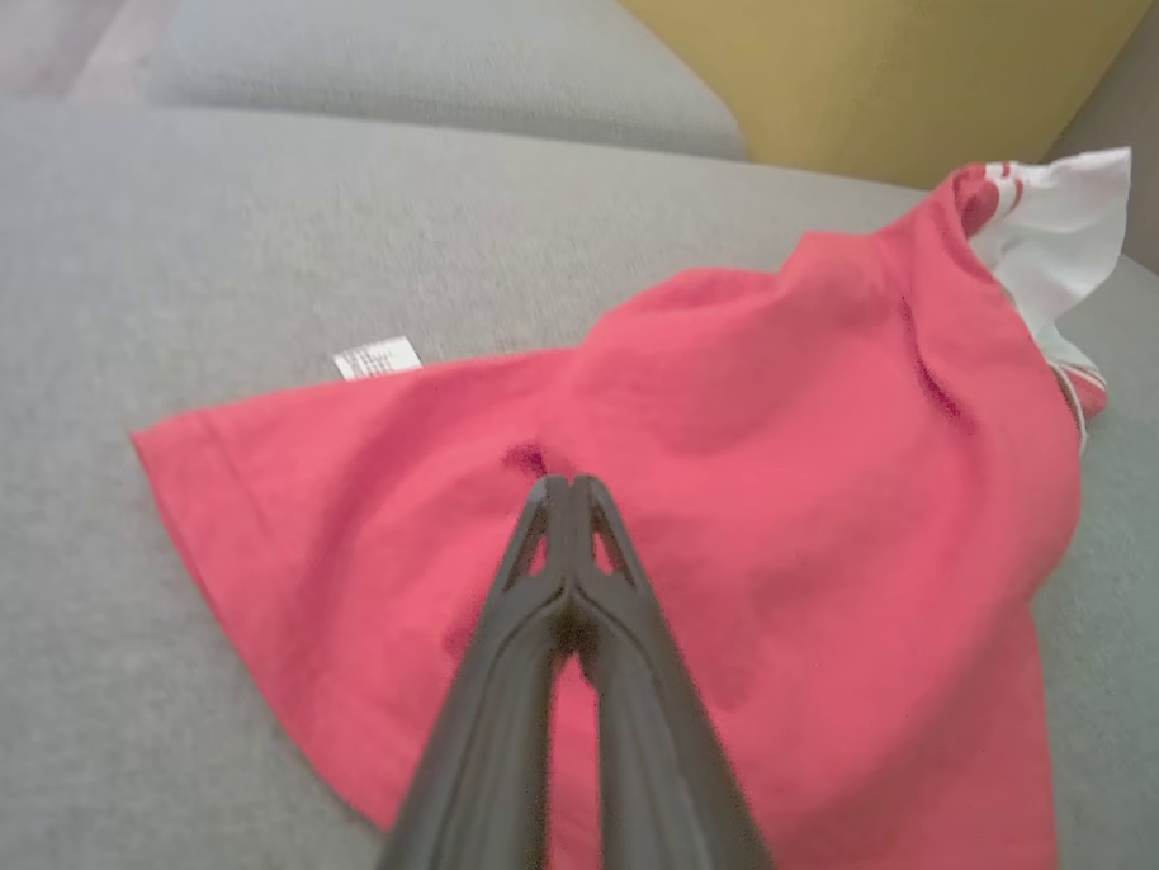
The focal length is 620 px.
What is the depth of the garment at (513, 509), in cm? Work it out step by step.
True span ≈ 24.6 cm
Opposite edges: (159, 509), (1079, 509)
Span in the image = 1079 − 159 = 920 px
Depth = focal length × true span / span in the image = 620 × 24.6 / 920 = 16.6 cm
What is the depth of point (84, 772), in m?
0.12
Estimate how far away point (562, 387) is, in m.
0.17
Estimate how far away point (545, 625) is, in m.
0.07
